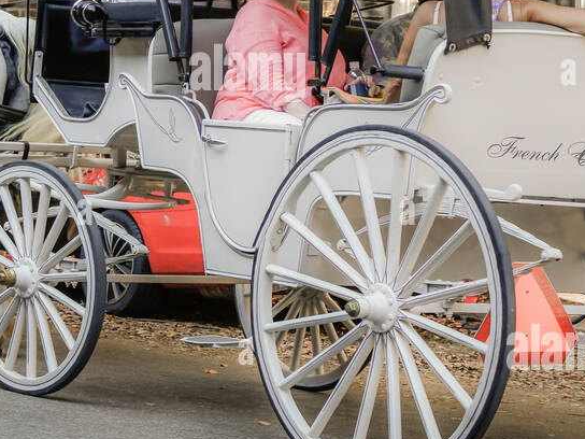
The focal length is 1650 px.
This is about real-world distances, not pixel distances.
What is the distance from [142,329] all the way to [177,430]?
3.03m

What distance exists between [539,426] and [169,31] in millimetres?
2379

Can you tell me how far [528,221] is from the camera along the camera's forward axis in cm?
647

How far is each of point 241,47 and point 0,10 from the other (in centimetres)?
252

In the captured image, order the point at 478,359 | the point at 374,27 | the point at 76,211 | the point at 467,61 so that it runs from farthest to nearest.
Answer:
the point at 478,359, the point at 374,27, the point at 76,211, the point at 467,61

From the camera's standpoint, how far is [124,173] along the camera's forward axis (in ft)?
24.6

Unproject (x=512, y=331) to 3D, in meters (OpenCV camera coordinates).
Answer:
(0.68, 0.35, 5.18)

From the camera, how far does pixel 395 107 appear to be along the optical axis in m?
5.69

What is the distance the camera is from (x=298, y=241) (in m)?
5.99

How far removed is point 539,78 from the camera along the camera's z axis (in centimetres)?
582

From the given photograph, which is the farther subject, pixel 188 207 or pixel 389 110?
pixel 188 207

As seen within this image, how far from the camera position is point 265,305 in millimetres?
5961

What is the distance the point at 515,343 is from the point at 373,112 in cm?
101

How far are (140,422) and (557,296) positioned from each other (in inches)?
81.5

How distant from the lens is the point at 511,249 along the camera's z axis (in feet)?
21.2

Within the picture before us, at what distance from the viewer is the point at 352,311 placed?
5.76 meters

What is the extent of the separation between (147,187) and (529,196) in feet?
11.1

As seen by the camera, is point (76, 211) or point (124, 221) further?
point (124, 221)

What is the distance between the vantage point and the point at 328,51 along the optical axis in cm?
625

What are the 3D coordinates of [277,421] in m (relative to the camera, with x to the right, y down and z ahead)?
(-0.06, 0.85, 7.04)

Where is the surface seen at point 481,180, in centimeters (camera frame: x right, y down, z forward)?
(67, -14, 587)

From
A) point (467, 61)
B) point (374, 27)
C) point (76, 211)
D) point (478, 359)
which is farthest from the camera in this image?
point (478, 359)

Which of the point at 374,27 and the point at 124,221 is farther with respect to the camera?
the point at 124,221
